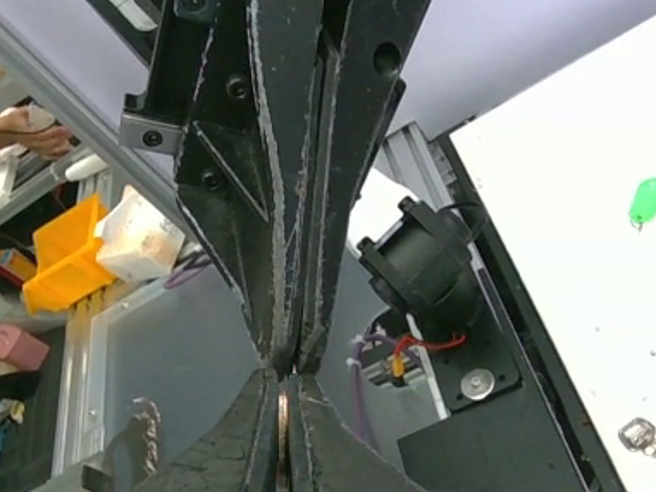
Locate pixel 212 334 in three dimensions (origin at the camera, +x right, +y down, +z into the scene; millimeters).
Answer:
(-142, 109, 822)

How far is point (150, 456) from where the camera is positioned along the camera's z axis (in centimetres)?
74.2

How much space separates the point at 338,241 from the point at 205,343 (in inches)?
27.04

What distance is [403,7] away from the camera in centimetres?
17.1

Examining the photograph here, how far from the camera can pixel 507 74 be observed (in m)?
0.83

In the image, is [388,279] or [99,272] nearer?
[388,279]

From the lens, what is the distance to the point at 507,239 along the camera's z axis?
2.228 feet

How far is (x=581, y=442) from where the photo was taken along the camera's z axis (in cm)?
52.6

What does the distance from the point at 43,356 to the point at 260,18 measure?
2.71 metres

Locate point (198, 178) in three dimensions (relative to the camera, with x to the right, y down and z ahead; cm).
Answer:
(-3.8, -2.0, 20.0)

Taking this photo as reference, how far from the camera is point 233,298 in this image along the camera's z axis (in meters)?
0.84

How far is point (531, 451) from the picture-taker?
53.9cm

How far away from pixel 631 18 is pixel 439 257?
17.66 inches

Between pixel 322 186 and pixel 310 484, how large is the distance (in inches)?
3.51

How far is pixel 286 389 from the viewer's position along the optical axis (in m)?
0.14

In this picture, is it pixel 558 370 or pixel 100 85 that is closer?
pixel 558 370

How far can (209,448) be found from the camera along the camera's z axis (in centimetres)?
9.5

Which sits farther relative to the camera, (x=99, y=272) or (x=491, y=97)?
(x=99, y=272)

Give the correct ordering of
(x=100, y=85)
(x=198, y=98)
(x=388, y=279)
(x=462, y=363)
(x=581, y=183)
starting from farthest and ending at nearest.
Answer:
(x=100, y=85) > (x=581, y=183) > (x=462, y=363) > (x=388, y=279) > (x=198, y=98)

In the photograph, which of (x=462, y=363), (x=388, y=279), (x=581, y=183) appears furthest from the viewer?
(x=581, y=183)

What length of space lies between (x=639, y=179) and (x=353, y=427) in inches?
13.79

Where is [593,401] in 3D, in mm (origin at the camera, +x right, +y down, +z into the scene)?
(211, 124, 539)

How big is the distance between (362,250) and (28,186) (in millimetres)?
1001
